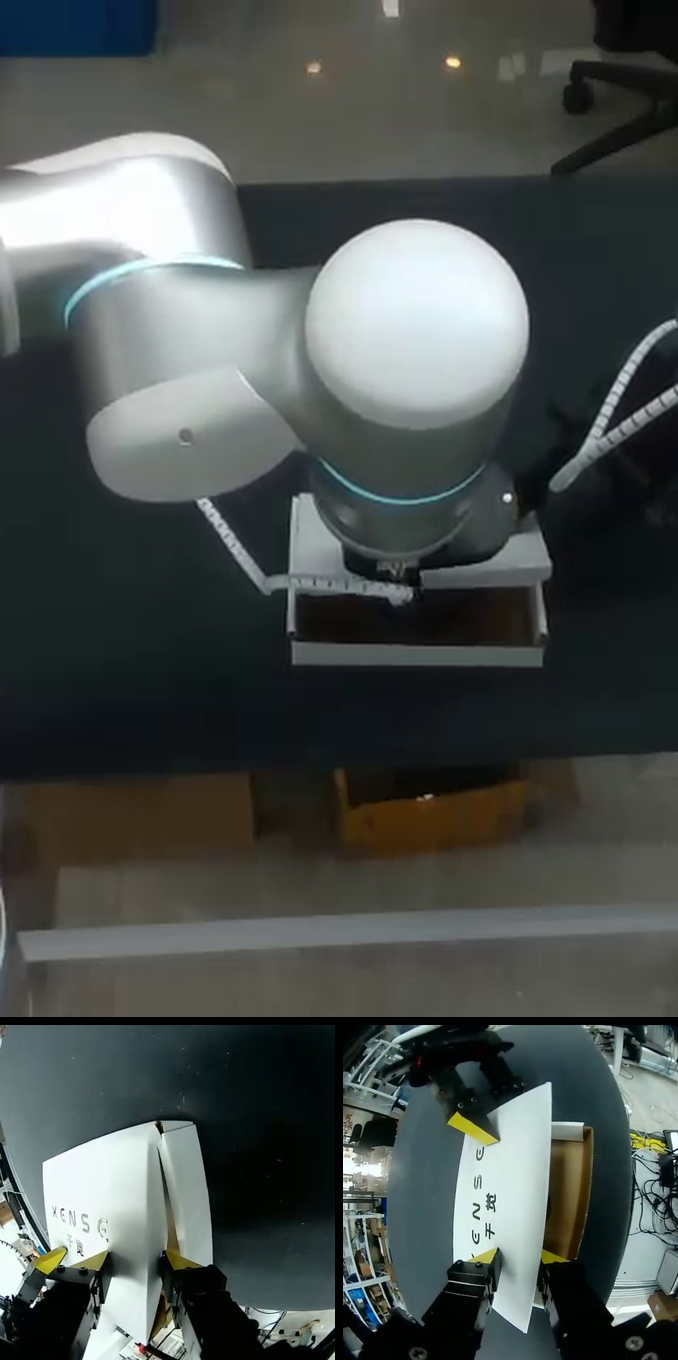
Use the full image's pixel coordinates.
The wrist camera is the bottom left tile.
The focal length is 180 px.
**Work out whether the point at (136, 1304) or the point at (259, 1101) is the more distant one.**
The point at (136, 1304)

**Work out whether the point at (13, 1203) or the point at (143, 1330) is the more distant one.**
The point at (13, 1203)

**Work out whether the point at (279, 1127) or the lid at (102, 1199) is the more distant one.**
The lid at (102, 1199)

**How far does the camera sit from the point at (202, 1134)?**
11.3 centimetres

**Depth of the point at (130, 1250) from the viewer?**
10.0 centimetres

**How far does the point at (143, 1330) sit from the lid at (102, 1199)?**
10.7 centimetres

